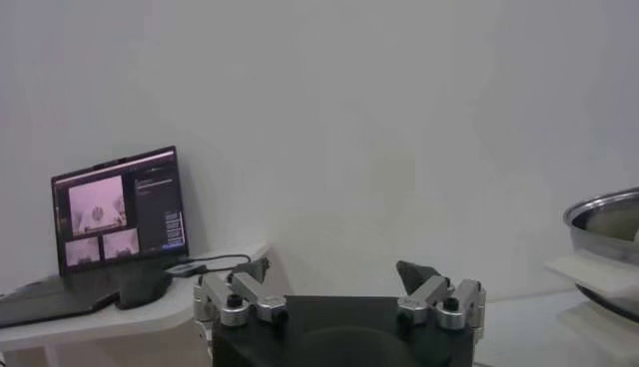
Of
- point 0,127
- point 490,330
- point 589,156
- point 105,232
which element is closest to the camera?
point 490,330

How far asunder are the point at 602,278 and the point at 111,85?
988mm

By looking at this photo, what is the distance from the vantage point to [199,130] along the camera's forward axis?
76.9cm

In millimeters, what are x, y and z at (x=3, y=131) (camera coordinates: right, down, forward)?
(-861, -146, 882)

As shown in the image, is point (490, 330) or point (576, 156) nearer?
point (490, 330)

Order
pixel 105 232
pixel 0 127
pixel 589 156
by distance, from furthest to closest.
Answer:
pixel 0 127 → pixel 105 232 → pixel 589 156

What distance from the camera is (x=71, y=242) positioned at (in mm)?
815

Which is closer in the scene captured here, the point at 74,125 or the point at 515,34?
the point at 515,34

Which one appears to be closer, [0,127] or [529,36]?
[529,36]

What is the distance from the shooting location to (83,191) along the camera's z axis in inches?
32.11

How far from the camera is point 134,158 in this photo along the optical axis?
78.1 cm

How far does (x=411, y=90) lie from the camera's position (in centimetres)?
66.9

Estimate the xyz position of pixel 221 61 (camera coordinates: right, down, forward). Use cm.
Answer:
(-22.9, -28.3, 74.8)

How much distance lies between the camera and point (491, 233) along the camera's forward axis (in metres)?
0.65

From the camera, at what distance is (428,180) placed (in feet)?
2.21

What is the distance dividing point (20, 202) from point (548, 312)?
4.171ft

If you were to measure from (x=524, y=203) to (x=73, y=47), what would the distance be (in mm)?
1114

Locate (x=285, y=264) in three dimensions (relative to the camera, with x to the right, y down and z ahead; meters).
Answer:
(-0.082, 0.180, 0.743)

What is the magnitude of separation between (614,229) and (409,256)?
346 mm

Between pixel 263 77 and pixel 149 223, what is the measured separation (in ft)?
1.41

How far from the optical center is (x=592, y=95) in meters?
0.60

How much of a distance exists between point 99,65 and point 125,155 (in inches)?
9.22

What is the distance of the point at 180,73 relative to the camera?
0.77m
